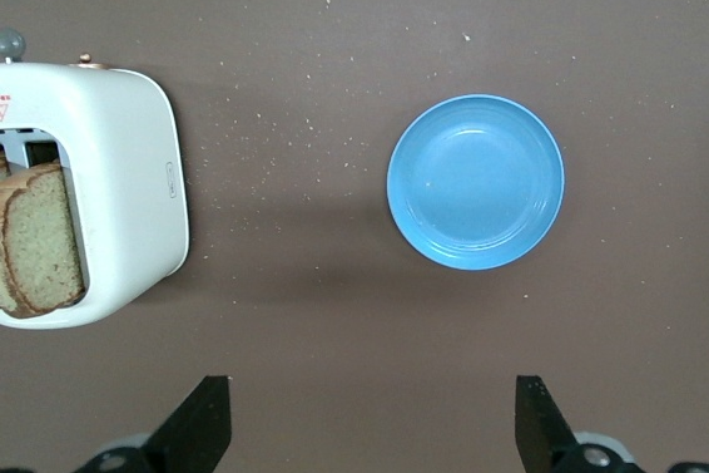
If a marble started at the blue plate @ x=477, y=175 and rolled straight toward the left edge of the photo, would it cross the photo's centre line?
Yes
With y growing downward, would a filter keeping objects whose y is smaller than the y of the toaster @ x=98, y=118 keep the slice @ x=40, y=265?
No
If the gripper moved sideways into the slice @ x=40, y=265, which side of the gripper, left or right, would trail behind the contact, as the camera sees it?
Right
